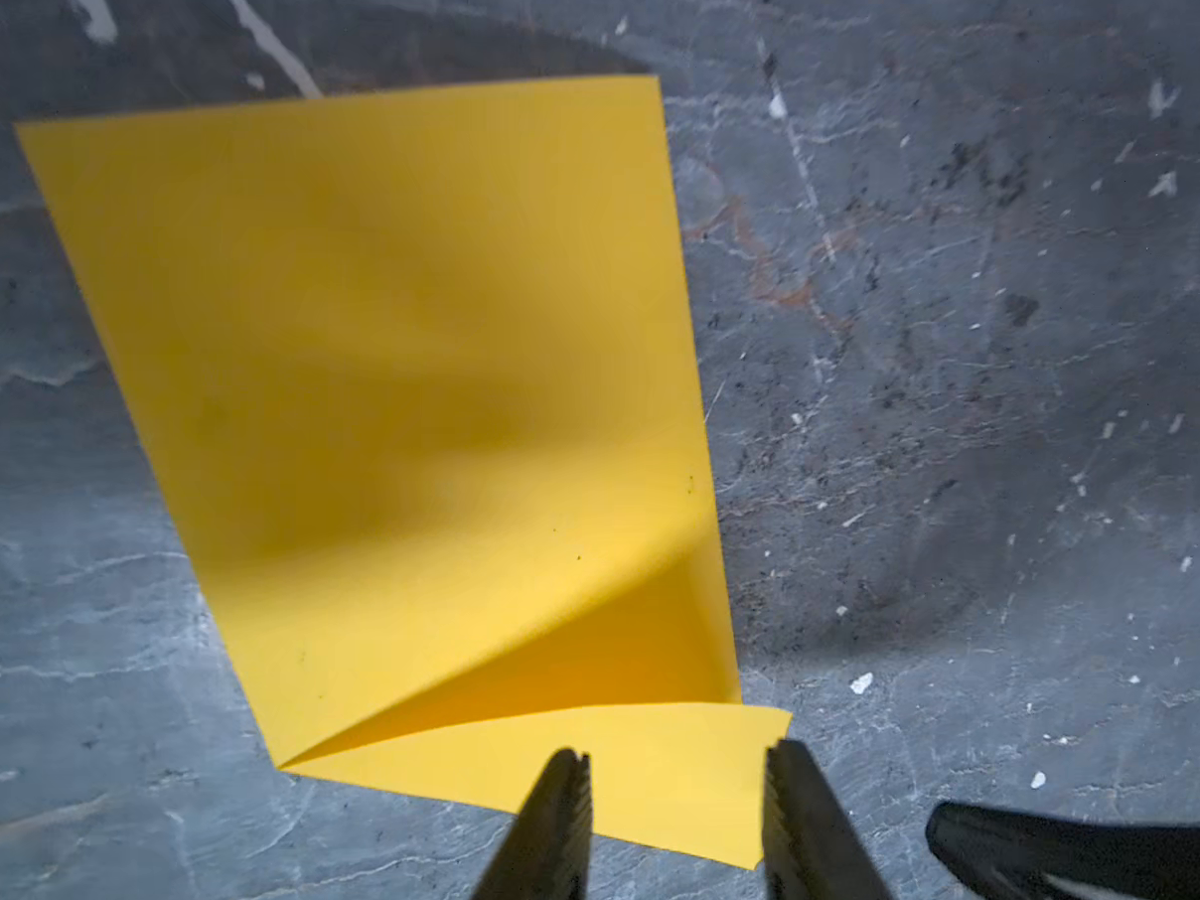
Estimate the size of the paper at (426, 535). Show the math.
True size ~ 14.1 cm
Edges: (336, 98), (482, 804)
Size in pixels = sqrt((482 - 336)**2 + (804 - 98)**2) = 721 px
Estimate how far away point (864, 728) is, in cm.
20.7
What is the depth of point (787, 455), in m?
0.168
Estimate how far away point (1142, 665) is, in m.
0.265
